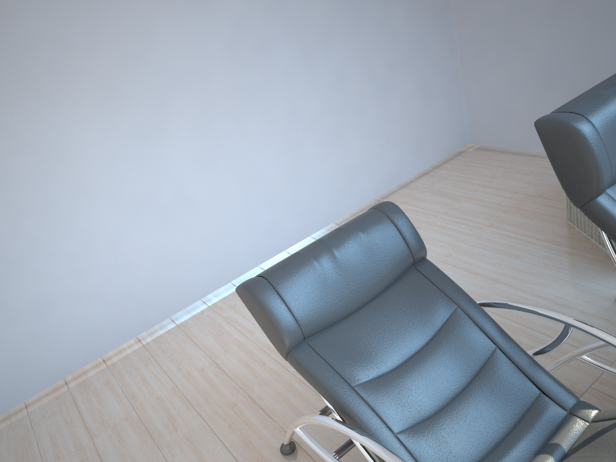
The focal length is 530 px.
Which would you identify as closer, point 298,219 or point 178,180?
point 178,180

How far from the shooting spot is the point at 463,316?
1.98m

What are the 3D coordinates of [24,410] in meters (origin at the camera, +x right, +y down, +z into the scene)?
(-1.70, 1.08, 3.20)

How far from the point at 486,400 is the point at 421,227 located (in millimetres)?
2193

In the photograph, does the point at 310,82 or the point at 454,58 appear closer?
the point at 310,82

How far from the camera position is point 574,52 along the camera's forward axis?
3815 mm

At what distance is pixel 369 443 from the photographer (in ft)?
5.01

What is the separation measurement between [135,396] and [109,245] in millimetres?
921

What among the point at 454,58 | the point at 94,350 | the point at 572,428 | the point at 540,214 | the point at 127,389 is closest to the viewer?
the point at 572,428

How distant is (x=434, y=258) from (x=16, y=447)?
8.83 feet

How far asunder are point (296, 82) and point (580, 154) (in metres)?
2.43

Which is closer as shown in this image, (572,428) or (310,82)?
(572,428)

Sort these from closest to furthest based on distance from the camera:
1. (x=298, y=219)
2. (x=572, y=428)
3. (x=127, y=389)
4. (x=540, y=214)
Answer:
1. (x=572, y=428)
2. (x=127, y=389)
3. (x=540, y=214)
4. (x=298, y=219)

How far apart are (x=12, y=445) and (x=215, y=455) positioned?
129 cm

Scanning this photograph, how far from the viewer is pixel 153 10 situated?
312 centimetres

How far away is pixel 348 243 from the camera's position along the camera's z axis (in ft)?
6.72

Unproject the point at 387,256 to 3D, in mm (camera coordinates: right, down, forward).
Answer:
(309, 100, 2084)

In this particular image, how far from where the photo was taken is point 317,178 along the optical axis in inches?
161

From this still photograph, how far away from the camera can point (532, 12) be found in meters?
3.94

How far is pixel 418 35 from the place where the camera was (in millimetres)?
4330

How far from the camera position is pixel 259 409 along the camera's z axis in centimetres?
270

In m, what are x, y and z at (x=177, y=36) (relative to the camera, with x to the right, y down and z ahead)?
(-0.79, -1.18, 3.24)

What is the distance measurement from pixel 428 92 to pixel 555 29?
3.50 ft
